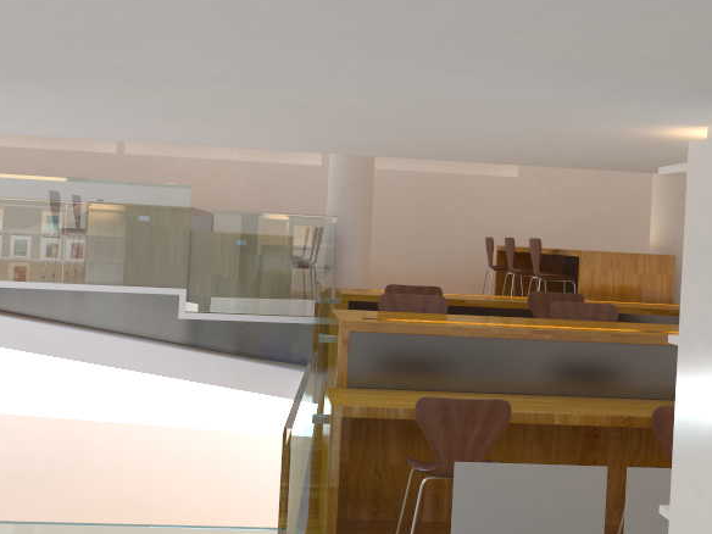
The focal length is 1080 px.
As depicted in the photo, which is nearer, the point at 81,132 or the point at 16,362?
the point at 81,132

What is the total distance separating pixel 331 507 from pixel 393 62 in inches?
132

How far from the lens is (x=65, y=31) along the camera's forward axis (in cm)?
136

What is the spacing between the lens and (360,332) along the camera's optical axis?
507 cm

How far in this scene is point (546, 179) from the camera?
39.4 ft

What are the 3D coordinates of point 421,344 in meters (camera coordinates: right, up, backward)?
(0.31, -0.36, -5.09)

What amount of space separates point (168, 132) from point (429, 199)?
9289 millimetres

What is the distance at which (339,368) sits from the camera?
199 inches

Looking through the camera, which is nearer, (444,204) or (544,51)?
(544,51)

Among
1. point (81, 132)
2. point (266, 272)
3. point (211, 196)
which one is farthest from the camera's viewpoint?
point (211, 196)

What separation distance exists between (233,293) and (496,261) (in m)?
4.18

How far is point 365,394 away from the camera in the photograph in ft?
16.0

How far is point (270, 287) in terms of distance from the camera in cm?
812

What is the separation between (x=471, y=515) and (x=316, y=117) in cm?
147

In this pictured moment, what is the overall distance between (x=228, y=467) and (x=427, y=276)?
3.00 metres

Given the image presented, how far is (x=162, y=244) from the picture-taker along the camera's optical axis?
26.2 feet

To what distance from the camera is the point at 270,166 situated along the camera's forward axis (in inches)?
464

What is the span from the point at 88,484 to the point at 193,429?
1244 mm

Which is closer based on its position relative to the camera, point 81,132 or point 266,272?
point 81,132

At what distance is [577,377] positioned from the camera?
16.9 ft

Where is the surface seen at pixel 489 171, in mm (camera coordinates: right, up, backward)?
(1513, 1085, -12187)

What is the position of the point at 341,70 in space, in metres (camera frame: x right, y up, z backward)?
(-0.02, 0.28, -1.55)

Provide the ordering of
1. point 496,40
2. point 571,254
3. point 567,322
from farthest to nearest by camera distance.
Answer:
1. point 571,254
2. point 567,322
3. point 496,40
